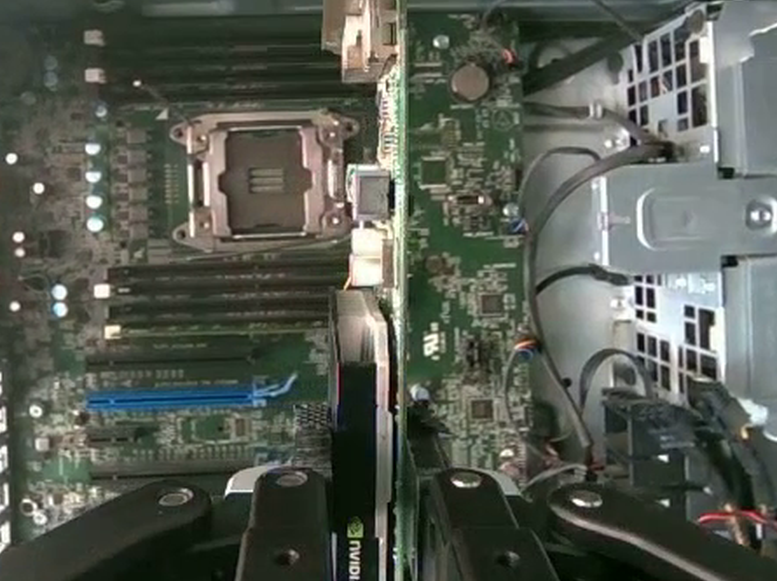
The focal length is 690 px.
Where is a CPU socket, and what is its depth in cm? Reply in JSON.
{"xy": [264, 166], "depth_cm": 37.6}
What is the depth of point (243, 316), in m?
0.373
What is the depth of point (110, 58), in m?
0.371
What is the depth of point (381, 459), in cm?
12.9
